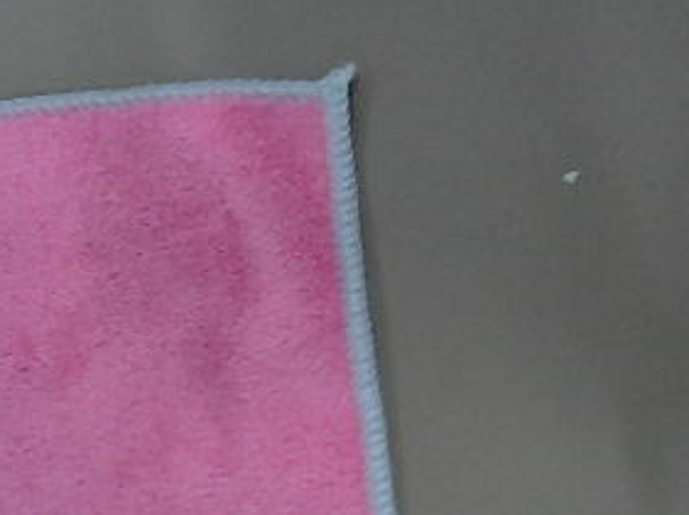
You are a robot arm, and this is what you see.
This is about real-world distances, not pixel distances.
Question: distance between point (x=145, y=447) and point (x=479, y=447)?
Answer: 0.09 meters

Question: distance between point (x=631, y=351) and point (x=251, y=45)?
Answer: 0.12 meters

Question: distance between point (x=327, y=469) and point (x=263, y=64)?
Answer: 0.10 meters

